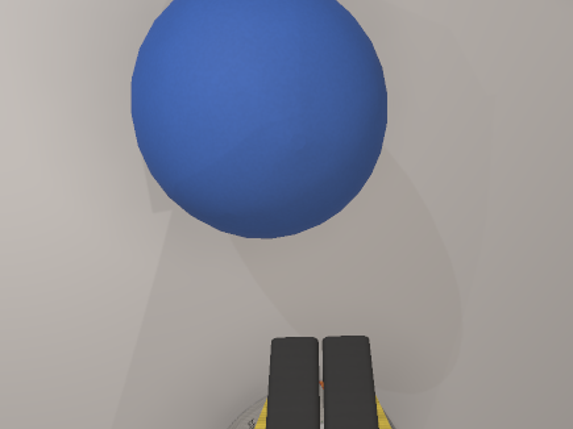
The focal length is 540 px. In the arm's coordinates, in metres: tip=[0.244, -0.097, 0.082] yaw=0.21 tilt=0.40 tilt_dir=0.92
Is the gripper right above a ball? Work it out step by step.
Ball: at (258, 104)
Where the gripper would land: (235, 207)
Error right in the picture: about -0.003 m
Error up in the picture: about 0.045 m
Picture right, in the arm's axes = (cos(yaw), sin(yaw)) = (cos(0.21), sin(0.21)) = (0.978, 0.208)
Picture up, in the arm's axes = (-sin(yaw), cos(yaw)) = (-0.208, 0.978)
Move = error right * picture right + error up * picture up = -0.003 * (0.978, 0.208) + 0.045 * (-0.208, 0.978) = (-0.012, 0.043) m
Target = tip + move = (0.244, -0.097) + (-0.012, 0.043) = (0.232, -0.054) m
Length of the move = sqrt((-0.012)^2 + 0.043^2) = 0.045 m
Lined up (within 0.02 m)? 0.045 >= 0.02, so no
